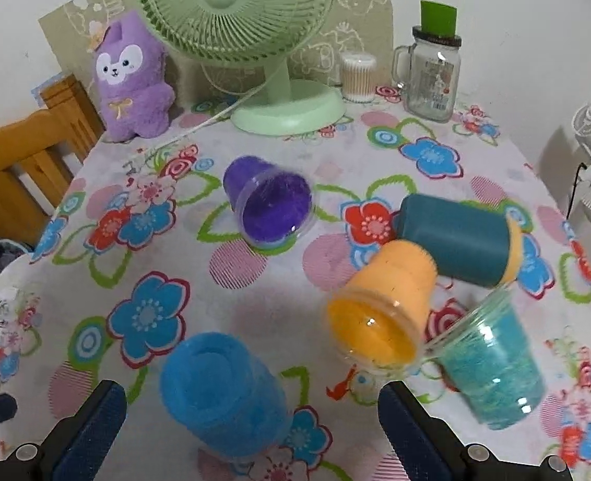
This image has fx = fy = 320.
[INFO] camera-nearest of the spot at pixel column 322, row 135 and the spot at pixel column 485, row 443: spot at pixel column 485, row 443
[INFO] larger camera distance the spot at pixel column 480, row 136 or the spot at pixel column 282, row 28: spot at pixel column 480, row 136
[INFO] camera depth of the spot at pixel column 147, row 99 (metres): 0.432
[INFO] the spot at pixel column 258, row 144 range from camera (metres): 0.421
[INFO] Distance (the spot at pixel column 485, row 443, the spot at pixel column 480, row 136) (metres): 0.421
[INFO] estimated depth of the spot at pixel column 157, row 93 (metres): 0.438
